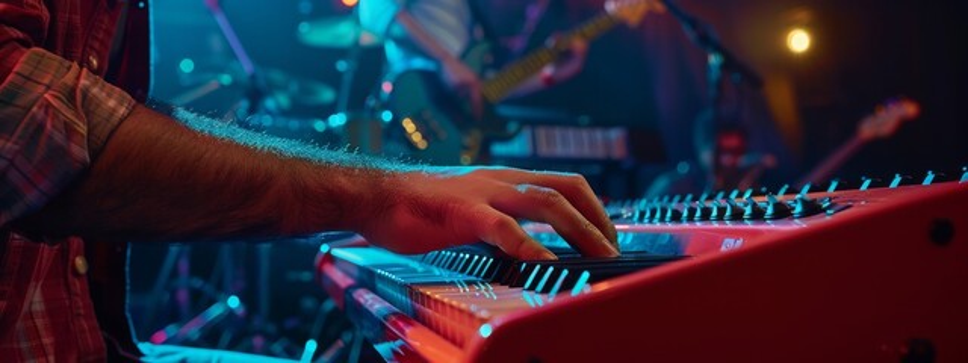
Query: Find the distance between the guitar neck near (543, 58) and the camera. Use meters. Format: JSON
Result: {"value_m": 3.561}
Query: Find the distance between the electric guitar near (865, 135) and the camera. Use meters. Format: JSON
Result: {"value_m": 3.520}
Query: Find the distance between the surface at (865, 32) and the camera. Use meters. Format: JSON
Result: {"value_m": 3.482}
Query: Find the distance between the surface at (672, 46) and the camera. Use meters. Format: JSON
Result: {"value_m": 4.073}
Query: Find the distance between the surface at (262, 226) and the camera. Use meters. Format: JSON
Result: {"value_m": 1.492}
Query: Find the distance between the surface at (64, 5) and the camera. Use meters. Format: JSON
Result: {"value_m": 1.573}
